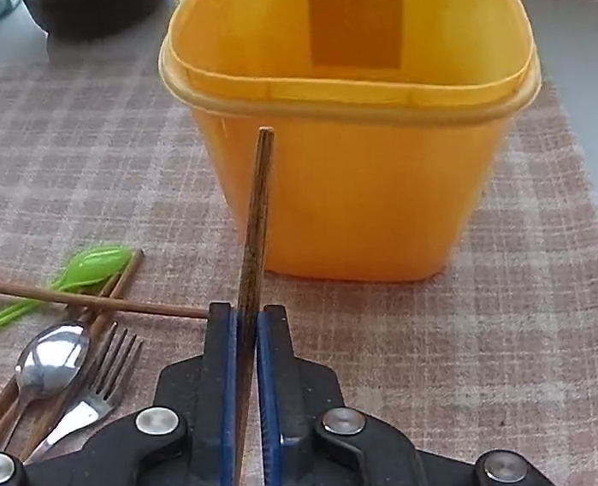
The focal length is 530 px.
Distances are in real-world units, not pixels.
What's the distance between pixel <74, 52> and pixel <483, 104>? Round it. approx. 39 centimeters
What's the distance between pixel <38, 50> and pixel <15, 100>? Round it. approx. 7 centimeters
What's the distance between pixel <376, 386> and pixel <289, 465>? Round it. approx. 18 centimeters
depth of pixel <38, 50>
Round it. approx. 43 centimeters
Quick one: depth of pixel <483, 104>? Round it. approx. 16 centimeters
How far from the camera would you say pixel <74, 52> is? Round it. approx. 42 centimeters
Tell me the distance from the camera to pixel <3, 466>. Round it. approx. 6 centimeters
